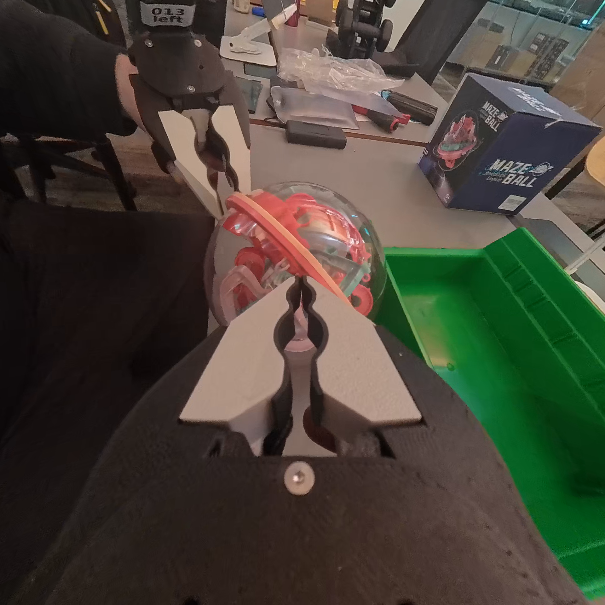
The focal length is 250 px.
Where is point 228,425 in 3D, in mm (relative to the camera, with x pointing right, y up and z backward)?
(-18, -30, -63)

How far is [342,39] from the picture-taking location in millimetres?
888

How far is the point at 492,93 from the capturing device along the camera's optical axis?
41.1 centimetres

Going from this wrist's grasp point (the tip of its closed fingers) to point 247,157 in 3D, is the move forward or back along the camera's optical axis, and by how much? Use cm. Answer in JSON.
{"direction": "forward", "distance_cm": 9.3}

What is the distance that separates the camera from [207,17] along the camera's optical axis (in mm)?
1479

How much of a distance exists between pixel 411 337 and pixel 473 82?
52.6 cm

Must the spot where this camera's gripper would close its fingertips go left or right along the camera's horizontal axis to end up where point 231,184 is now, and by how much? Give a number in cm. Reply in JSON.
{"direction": "left", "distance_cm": 7.2}

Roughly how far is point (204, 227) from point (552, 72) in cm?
650.3

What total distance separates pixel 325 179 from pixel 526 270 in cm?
35.1

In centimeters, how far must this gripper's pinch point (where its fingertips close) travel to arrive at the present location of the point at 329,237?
3.6

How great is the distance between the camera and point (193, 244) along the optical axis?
353mm

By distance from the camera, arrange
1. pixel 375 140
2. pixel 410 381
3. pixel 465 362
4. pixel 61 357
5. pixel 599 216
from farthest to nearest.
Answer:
pixel 599 216 → pixel 375 140 → pixel 465 362 → pixel 61 357 → pixel 410 381

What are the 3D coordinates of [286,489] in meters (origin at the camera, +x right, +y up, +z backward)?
(-0.003, -0.035, -0.048)

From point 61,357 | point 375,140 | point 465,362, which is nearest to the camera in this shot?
point 61,357

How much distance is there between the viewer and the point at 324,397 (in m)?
0.070

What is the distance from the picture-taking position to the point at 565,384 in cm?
26.8

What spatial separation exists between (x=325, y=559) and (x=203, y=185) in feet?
0.845

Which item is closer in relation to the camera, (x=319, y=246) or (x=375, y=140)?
(x=319, y=246)

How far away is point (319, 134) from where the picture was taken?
1.775 feet

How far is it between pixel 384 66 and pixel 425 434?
1.273 m

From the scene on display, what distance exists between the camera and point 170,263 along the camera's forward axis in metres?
0.327

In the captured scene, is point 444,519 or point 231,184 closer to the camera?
point 444,519

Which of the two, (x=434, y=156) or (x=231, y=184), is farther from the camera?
(x=434, y=156)

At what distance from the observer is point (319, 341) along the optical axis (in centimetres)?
10.3

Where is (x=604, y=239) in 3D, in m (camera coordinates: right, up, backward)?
(0.387, 0.081, -0.324)

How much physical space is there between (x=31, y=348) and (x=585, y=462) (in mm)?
540

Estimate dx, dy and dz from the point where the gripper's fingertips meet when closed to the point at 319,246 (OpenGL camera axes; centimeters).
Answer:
(1.1, 2.2, -1.2)
